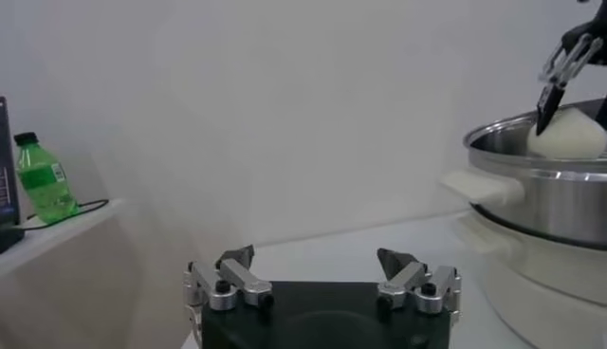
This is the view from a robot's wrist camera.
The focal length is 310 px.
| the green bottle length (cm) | 17.3 |
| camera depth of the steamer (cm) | 26.2 |
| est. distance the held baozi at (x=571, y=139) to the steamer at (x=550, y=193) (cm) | 15.7 |
